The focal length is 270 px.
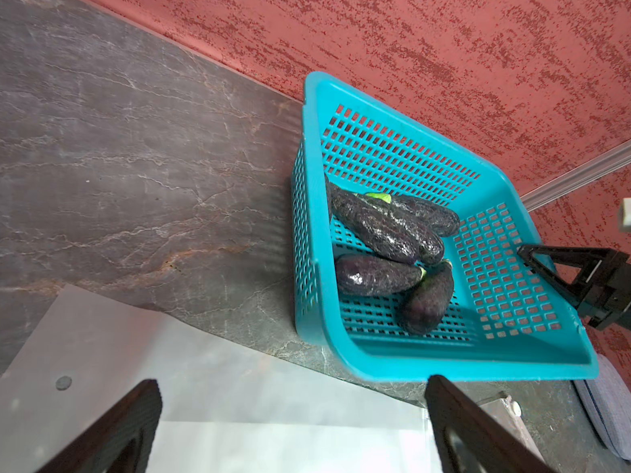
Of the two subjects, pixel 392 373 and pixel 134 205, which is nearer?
pixel 392 373

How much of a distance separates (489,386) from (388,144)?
0.325m

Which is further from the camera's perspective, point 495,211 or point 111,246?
point 495,211

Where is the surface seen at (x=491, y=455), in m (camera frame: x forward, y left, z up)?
(0.069, -0.042, -0.049)

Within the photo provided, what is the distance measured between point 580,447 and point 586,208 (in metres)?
0.506

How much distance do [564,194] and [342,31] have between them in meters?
0.705

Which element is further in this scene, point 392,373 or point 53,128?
point 53,128

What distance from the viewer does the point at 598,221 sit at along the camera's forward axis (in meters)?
0.678

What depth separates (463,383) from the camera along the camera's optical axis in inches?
13.91

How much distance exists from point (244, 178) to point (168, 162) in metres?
0.078

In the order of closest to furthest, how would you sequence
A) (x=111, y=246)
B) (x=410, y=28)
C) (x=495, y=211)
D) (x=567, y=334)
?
(x=111, y=246)
(x=567, y=334)
(x=410, y=28)
(x=495, y=211)

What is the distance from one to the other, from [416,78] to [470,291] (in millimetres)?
318

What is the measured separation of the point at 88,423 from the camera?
15.4cm

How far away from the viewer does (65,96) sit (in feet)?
0.741

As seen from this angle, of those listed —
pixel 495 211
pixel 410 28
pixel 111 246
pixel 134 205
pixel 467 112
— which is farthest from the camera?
pixel 467 112

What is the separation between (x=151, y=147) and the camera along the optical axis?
0.253 metres

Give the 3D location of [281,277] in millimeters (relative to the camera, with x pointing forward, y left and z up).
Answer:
(273, 35, -39)

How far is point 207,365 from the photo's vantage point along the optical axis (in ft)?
0.667

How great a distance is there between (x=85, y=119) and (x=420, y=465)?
1.429ft

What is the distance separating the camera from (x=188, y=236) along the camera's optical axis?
0.776 ft

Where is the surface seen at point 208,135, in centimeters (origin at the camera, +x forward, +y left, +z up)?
(29.7, 12.1, 10.6)

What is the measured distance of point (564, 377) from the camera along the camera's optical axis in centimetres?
26.1

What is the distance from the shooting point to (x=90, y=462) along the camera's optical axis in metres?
0.060
